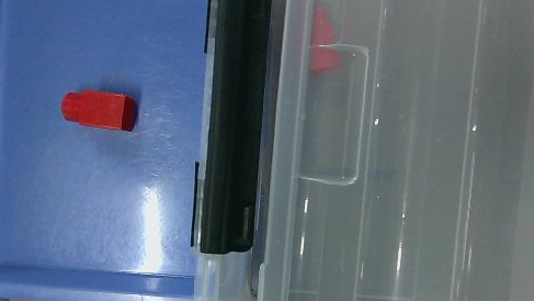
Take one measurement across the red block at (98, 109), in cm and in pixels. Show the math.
Physical size ≈ 3.1 cm
Edges: (96, 127), (101, 92)
Size in pixels = sqrt((101 - 96)^2 + (127 - 92)^2) = 35 px
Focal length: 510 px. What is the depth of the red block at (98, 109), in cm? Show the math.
Depth = focal length * physical size / size in pixels = 510 * 3.1 / 35 = 45.2 cm
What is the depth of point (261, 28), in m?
0.312
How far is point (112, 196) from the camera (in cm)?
47.9
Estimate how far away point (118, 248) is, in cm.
48.2
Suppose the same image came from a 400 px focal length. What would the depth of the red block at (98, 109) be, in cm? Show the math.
Depth = focal length * physical size / size in pixels = 400 * 3.1 / 35 = 35.4 cm
